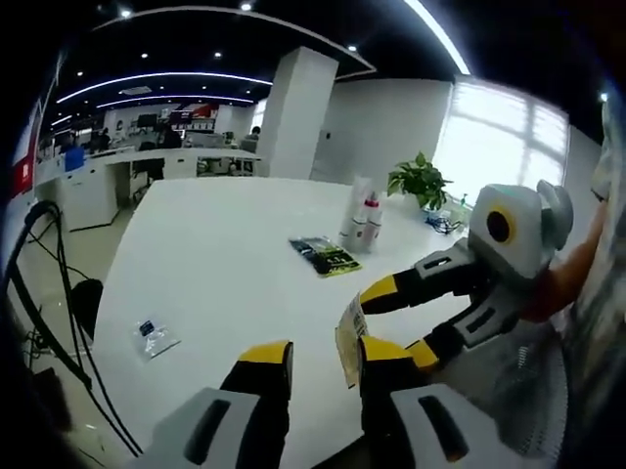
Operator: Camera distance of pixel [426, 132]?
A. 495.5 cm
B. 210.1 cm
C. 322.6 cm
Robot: B
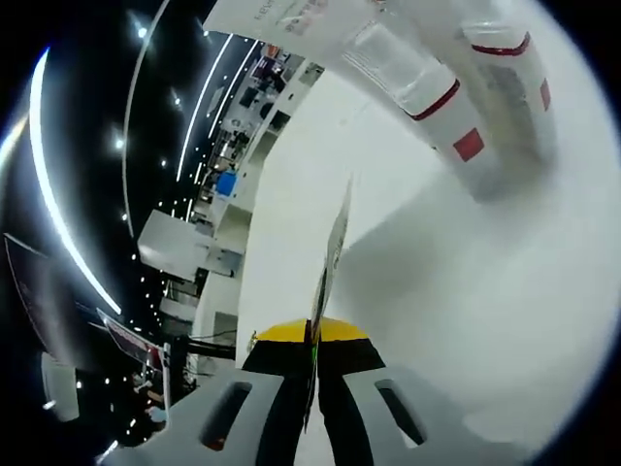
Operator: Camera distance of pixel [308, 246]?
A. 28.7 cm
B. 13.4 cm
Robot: A
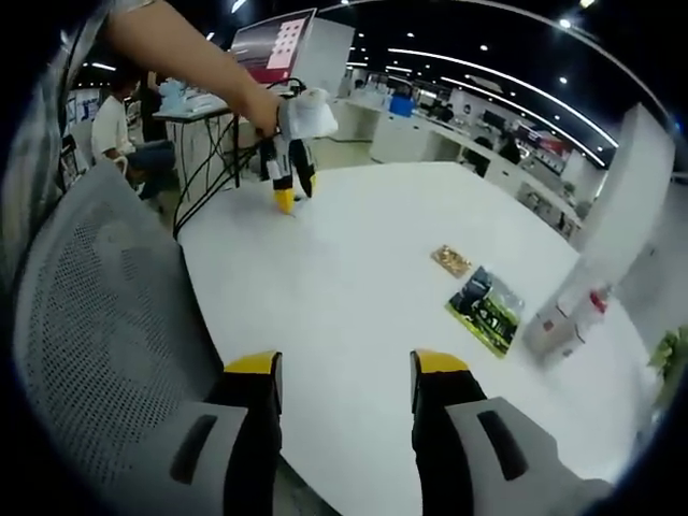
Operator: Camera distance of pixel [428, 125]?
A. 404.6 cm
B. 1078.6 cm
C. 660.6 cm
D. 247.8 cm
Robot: D
